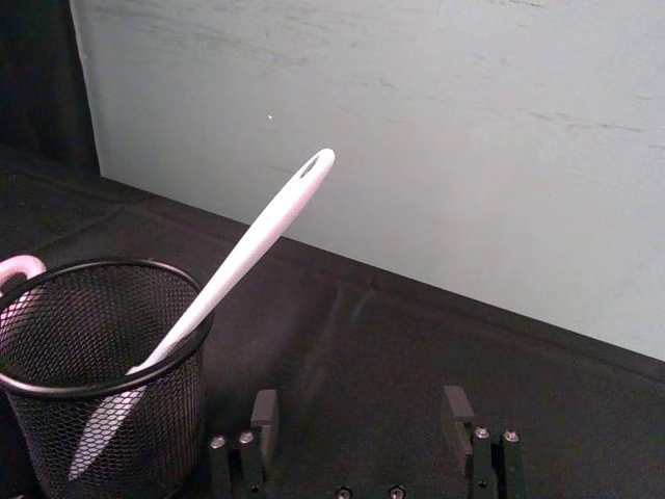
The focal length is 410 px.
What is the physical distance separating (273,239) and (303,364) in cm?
17.6

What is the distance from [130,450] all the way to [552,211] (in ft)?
2.132

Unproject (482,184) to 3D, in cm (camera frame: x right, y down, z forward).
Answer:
(24.2, -10.5, 65.4)

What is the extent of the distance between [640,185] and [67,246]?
28.51 inches

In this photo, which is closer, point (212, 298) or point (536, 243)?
point (212, 298)

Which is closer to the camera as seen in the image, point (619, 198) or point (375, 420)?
point (375, 420)

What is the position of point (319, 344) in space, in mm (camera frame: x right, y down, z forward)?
(-10, 76, 330)

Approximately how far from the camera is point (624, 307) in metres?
0.668

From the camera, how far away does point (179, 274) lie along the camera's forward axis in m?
0.209

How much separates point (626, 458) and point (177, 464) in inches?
11.69

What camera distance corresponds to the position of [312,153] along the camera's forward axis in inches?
28.67

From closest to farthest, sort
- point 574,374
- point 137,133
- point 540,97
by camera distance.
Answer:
point 574,374
point 540,97
point 137,133

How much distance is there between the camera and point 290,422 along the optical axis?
27.5 centimetres

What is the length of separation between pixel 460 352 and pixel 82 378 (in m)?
0.272

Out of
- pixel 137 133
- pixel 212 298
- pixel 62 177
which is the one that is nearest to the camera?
pixel 212 298

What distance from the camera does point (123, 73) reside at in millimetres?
789

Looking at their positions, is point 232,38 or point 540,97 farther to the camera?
point 232,38

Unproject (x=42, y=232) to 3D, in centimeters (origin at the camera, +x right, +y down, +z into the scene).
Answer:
(-28.1, -1.7, 39.3)

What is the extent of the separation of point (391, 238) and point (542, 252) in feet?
0.833

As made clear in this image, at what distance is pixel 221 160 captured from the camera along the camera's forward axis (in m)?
0.800

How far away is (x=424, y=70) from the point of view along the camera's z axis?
60.6cm

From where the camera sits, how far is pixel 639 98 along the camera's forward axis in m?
0.534

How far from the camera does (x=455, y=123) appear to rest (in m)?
0.625
